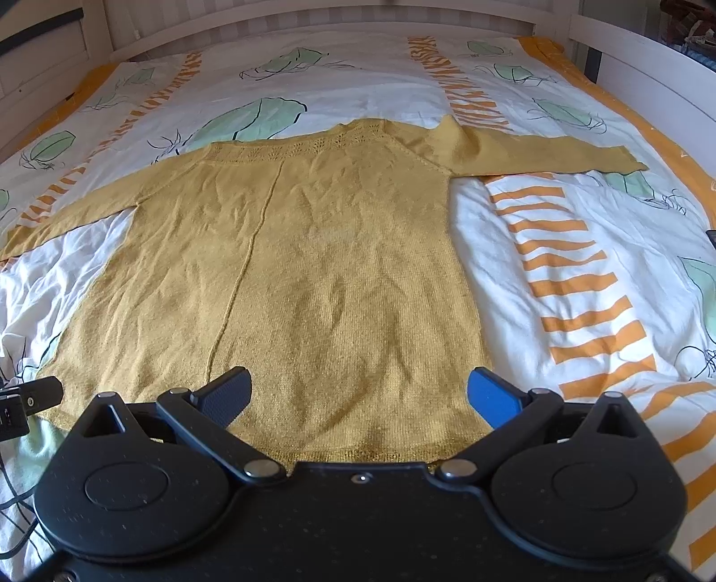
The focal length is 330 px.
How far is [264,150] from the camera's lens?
445 mm

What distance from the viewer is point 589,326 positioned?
228mm

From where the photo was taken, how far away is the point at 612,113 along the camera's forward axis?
1.680 feet

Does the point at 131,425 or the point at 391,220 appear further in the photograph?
the point at 391,220

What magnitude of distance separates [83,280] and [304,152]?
33.4cm

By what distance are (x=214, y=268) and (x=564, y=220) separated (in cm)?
35.8

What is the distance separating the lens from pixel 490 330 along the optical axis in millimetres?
229

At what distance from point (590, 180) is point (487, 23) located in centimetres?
106.3

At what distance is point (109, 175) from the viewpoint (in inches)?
18.68

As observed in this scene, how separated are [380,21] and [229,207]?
111.5 cm

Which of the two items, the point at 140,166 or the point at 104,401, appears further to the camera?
the point at 140,166

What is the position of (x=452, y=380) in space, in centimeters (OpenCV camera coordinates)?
(5.8, 5.7, 20.4)

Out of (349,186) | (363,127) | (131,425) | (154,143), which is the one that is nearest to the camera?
(131,425)

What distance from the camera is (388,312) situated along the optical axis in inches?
9.49

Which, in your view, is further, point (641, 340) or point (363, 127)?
point (363, 127)

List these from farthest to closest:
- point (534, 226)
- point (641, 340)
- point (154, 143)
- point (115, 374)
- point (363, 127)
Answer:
1. point (154, 143)
2. point (363, 127)
3. point (534, 226)
4. point (115, 374)
5. point (641, 340)

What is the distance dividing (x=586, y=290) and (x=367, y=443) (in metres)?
0.229

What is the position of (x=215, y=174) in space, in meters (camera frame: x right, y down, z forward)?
(-0.204, -0.163, 0.416)

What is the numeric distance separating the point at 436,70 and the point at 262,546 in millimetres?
918

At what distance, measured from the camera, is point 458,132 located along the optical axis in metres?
0.403

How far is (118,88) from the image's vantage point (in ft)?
2.587

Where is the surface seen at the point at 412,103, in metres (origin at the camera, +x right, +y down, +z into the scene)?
(0.092, -0.338, 0.528)

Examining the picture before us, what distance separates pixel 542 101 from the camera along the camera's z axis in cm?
57.3
